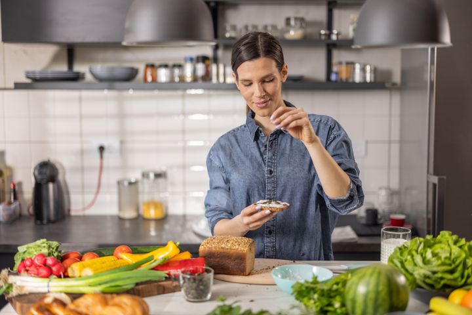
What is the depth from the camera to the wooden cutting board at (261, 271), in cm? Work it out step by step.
Opposite edges: (214, 277), (298, 262)
Real size parallel to the image plane ~ 27.5 cm
Size in the image = sqrt((298 - 214)**2 + (277 - 262)**2) = 85 px
Focal length ~ 560 px
Distance from the camera = focal length * real size / size in the image = 560 * 27.5 / 85 = 181.2 cm
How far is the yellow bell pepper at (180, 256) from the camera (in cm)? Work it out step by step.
Opposite edges: (169, 259), (191, 256)
Real size parallel to the image plane ~ 7.5 cm
Size in the image = sqrt((191 - 169)**2 + (259 - 256)**2) = 22 px
Distance from the camera = focal length * real size / size in the image = 560 * 7.5 / 22 = 190.9 cm
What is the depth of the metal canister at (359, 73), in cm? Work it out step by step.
Opposite edges: (358, 62), (358, 83)
Real size parallel to the image plane ~ 13.0 cm
Size in the image = 83 - 62 = 21 px
Distance from the camera = focal length * real size / size in the image = 560 * 13.0 / 21 = 346.7 cm
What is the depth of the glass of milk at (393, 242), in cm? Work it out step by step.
Opposite edges: (386, 226), (386, 263)
Real size parallel to the image plane ~ 12.4 cm
Size in the image = 263 - 226 = 37 px
Distance from the camera = focal length * real size / size in the image = 560 * 12.4 / 37 = 187.7 cm
